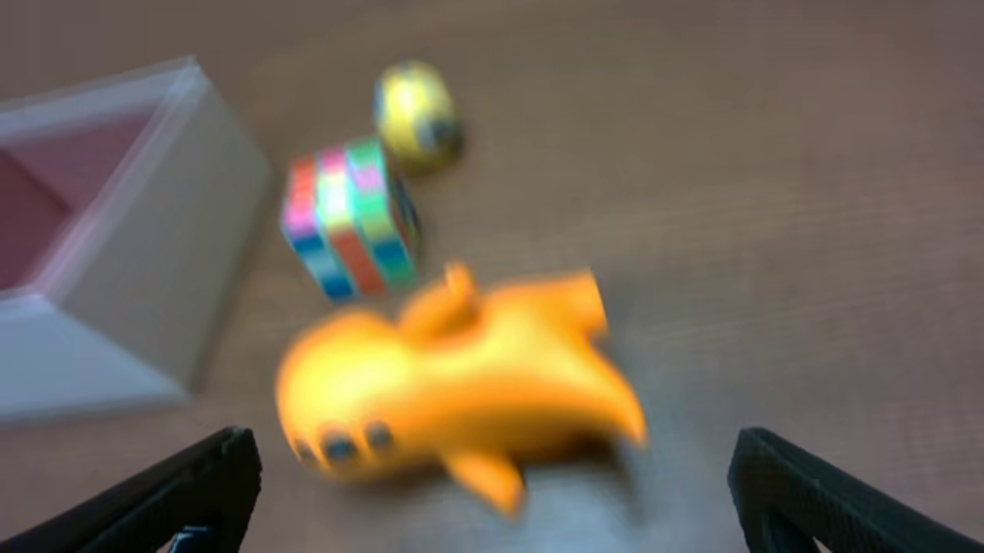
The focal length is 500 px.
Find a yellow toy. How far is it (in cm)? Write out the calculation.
Location: (418, 125)
Edges: (378, 133), (450, 101)
Size in pixels = √((450 - 378)² + (133 - 101)²) = 79 px
True size ≈ 5.2 cm
Distance from the camera = focal length × true size / size in pixels = 500 × 5.2 / 79 = 32.9 cm
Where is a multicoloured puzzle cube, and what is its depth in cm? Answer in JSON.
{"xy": [349, 214], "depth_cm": 25.4}
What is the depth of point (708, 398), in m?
0.211
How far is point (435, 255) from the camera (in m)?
0.300
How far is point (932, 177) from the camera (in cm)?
25.3
